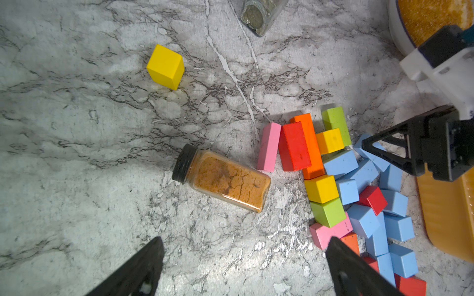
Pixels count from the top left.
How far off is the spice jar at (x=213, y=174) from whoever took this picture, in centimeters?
17.3 centimeters

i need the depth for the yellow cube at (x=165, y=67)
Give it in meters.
0.184 meters

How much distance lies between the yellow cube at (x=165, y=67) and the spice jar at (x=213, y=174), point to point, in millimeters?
123 millimeters

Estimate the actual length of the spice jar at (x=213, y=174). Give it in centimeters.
10.2 centimeters

